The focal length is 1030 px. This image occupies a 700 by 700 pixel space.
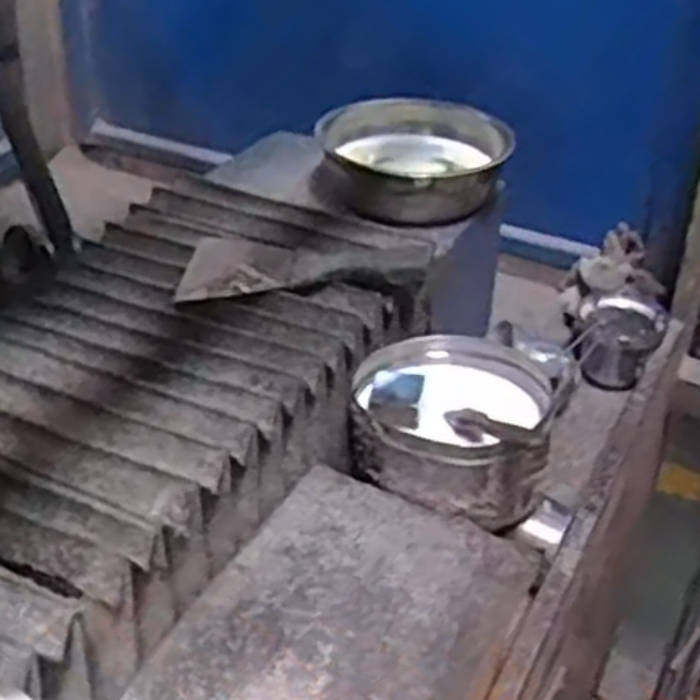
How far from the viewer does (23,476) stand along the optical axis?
651 millimetres

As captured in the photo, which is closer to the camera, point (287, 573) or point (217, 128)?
point (287, 573)

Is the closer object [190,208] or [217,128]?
[190,208]

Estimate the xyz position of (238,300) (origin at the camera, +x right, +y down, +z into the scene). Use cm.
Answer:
(-8.9, -4.0, 82.1)

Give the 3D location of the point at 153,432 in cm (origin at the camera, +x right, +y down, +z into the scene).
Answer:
(-13.0, 5.4, 68.8)

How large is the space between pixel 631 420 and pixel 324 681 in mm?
449

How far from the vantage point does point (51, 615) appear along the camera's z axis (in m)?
0.556

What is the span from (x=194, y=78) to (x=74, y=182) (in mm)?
220

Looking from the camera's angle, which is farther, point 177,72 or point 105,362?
point 177,72

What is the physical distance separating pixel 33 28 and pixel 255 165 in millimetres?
514

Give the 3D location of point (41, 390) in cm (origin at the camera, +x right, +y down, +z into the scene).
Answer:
(-21.2, 2.8, 71.9)

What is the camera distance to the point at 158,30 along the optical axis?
1296 millimetres

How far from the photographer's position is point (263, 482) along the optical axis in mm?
758

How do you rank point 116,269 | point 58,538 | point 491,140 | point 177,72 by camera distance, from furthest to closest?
point 177,72
point 491,140
point 116,269
point 58,538

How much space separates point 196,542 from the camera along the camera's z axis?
67.1cm

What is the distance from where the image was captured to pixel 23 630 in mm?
555

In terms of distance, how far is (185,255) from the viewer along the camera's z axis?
87.4cm

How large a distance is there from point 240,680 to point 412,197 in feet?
1.588

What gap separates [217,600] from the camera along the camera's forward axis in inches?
26.77

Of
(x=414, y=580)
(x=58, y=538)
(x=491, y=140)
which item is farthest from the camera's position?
(x=491, y=140)

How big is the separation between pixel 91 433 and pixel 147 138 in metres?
0.820

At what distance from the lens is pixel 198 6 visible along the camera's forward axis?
125.3 cm

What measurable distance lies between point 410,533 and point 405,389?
0.392ft
